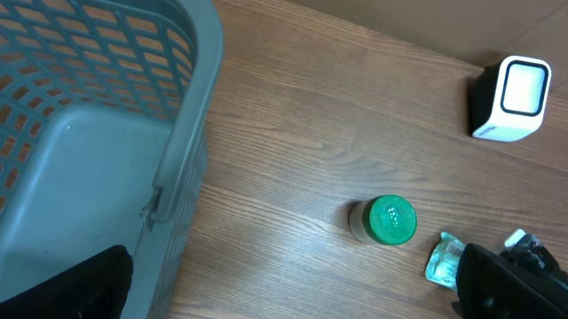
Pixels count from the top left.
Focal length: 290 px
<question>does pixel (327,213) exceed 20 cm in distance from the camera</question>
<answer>Yes</answer>
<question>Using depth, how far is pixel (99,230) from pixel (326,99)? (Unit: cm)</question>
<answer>39.7</answer>
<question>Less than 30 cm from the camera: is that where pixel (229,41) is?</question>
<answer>No</answer>
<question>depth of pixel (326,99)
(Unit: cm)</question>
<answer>50.2</answer>
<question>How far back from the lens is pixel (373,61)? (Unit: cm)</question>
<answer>53.2</answer>
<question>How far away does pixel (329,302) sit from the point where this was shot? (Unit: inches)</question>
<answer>16.6</answer>
